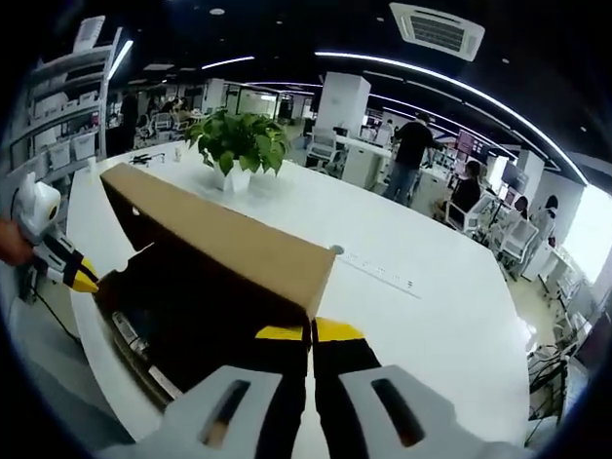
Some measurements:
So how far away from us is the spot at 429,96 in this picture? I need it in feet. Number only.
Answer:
13.0
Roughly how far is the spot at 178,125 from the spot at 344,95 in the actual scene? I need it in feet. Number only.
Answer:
15.3
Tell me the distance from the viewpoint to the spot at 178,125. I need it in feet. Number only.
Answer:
14.4
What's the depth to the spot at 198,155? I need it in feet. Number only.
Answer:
3.6
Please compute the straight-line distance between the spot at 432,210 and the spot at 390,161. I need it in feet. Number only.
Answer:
3.2
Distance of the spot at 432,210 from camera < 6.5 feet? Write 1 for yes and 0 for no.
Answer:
0
